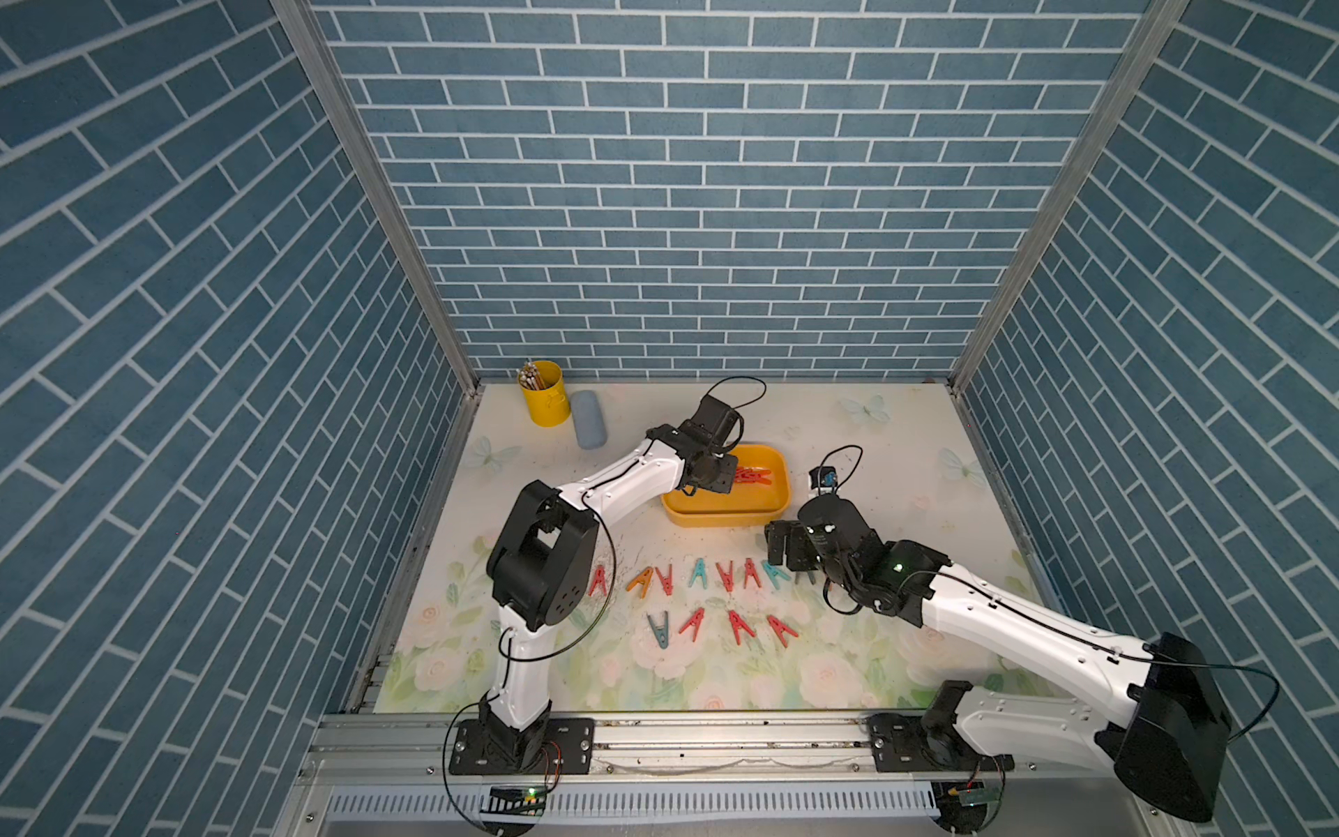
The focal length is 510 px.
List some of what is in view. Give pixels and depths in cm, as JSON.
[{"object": "red clothespin box edge", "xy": [779, 628], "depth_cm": 85.9}, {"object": "red clothespin box", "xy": [696, 618], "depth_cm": 86.6}, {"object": "pink-red clothespin upright", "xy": [750, 570], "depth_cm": 91.7}, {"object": "grey-blue clothespin", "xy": [661, 632], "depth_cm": 84.9}, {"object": "aluminium base rail", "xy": [651, 747], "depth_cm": 76.6}, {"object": "yellow pen cup", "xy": [549, 406], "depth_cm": 108.1}]
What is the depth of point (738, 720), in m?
0.787
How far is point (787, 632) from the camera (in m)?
0.865
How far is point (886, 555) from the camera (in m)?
0.600
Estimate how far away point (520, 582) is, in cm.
52.6
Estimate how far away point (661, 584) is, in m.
0.916
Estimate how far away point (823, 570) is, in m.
0.680
